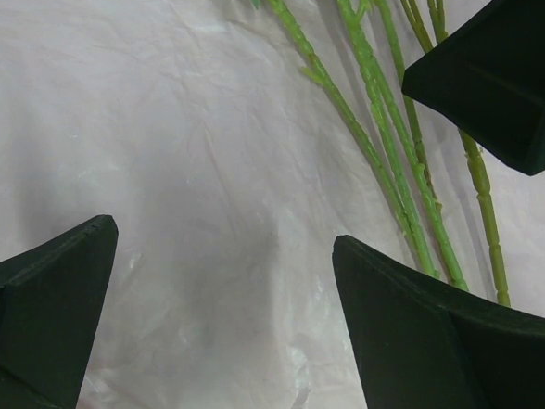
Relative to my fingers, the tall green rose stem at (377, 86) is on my right.
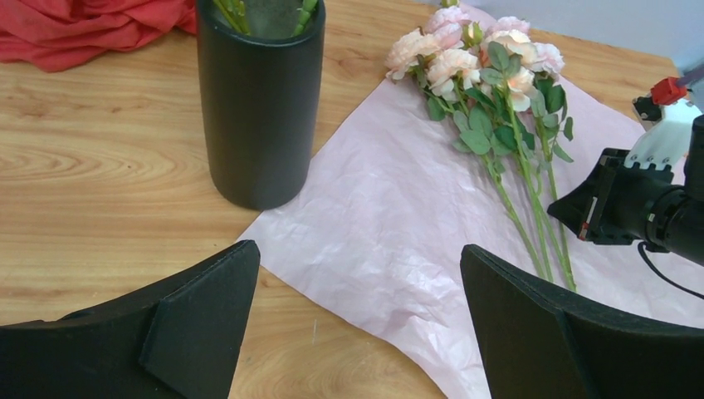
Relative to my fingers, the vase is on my left.
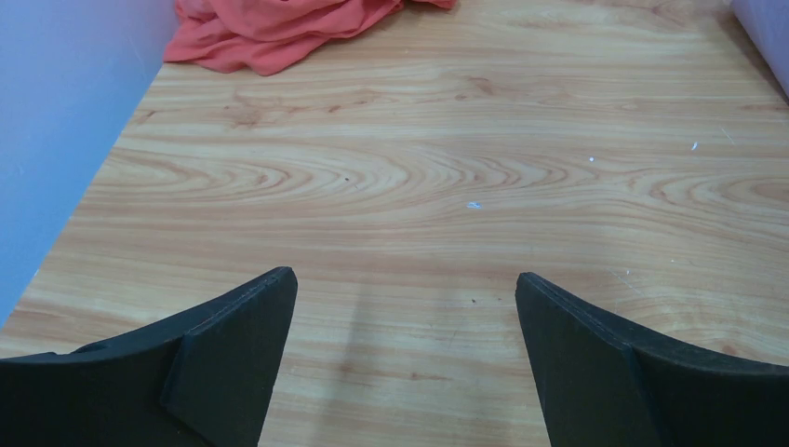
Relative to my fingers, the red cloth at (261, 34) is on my left.
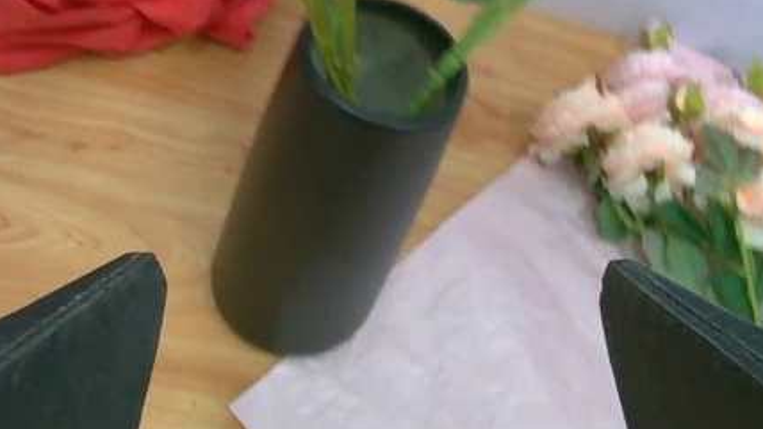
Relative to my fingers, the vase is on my left.
